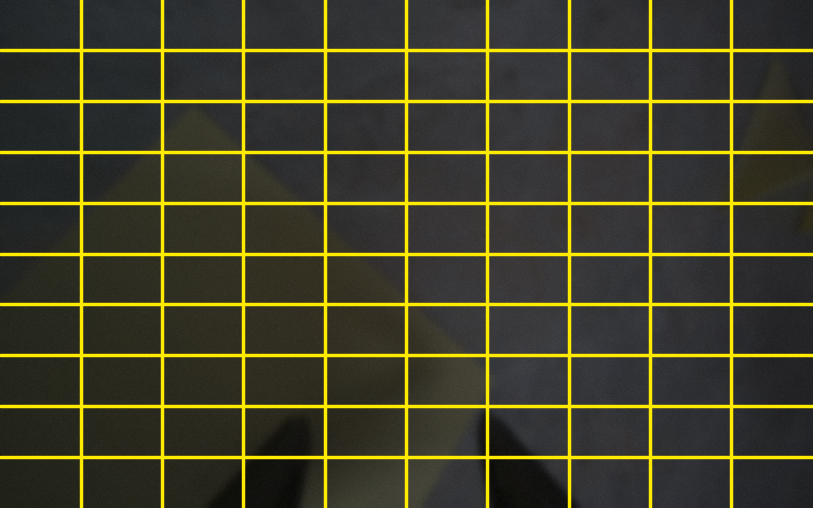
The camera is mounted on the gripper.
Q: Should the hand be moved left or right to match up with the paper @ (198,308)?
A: left
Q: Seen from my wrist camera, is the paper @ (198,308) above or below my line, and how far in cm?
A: 4 cm up
